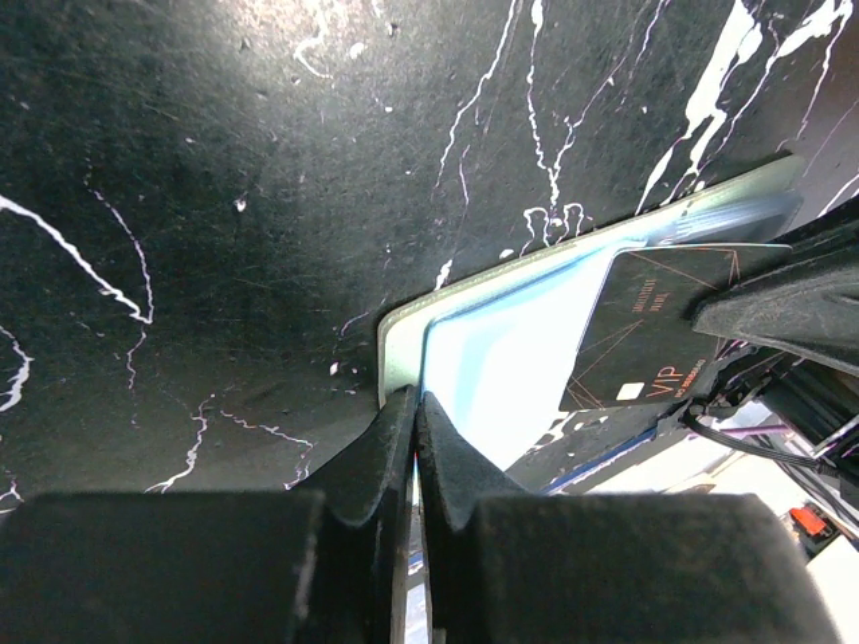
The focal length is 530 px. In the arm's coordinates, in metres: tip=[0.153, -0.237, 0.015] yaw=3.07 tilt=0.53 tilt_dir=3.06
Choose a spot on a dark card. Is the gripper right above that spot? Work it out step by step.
Dark card: at (655, 329)
Spot straight below the gripper: (409, 387)
Error right in the picture ≈ 0.087 m
Error up in the picture ≈ -0.011 m (measured in the arm's xy plane; from this camera angle, the point appears above the landing spot)
Picture right, in the arm's axes = (cos(yaw), sin(yaw)) = (cos(3.07), sin(3.07)) = (-0.997, 0.072)
Picture up, in the arm's axes = (-sin(yaw), cos(yaw)) = (-0.072, -0.997)
Move = error right × picture right + error up × picture up = 0.087 × (-0.997, 0.072) + (-0.011) × (-0.072, -0.997) = (-0.086, 0.017) m
Target = tip + move = (0.153, -0.237) + (-0.086, 0.017) = (0.067, -0.220) m
Distance to move = √((-0.086)² + 0.017²) = 0.088 m
Lined up (within 0.02 m)? 0.088 ≥ 0.02, so no
